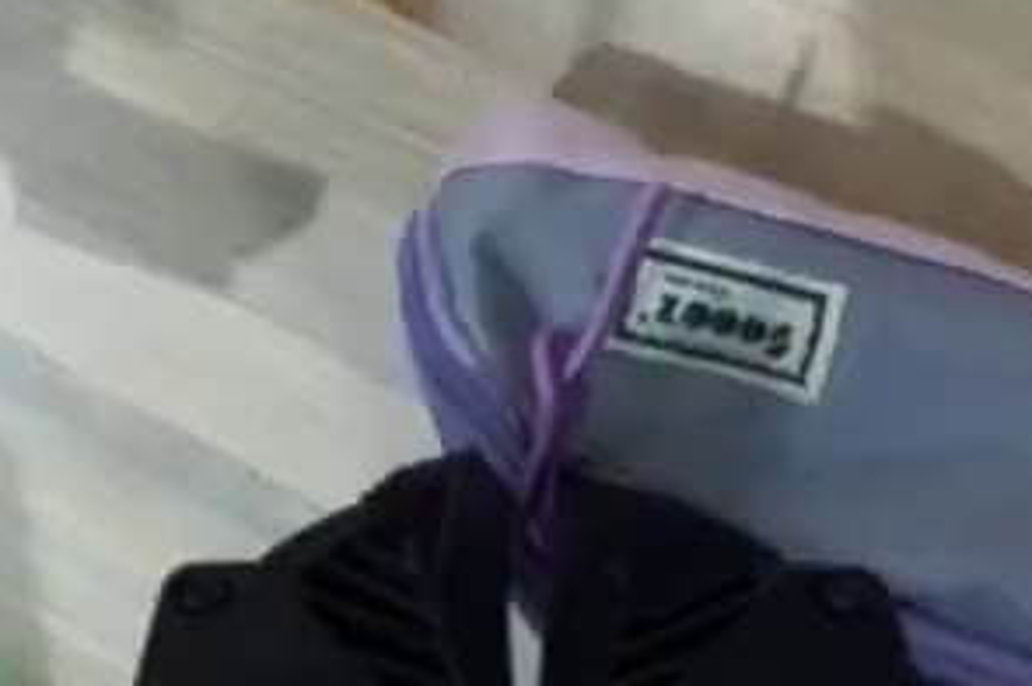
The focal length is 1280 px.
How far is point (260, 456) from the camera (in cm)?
36.4
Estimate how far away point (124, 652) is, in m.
0.413
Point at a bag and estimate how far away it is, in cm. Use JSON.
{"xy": [1023, 491], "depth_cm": 21.3}
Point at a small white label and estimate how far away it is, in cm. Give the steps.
Location: (729, 327)
Endpoints: (632, 292), (837, 348)
Apparent size = sqrt((837 - 632)**2 + (348 - 292)**2) = 213 px
Physical size ~ 3.6 cm
Depth = focal length * physical size / apparent size = 1280 * 3.6 / 213 = 21.6 cm
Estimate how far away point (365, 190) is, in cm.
32.0
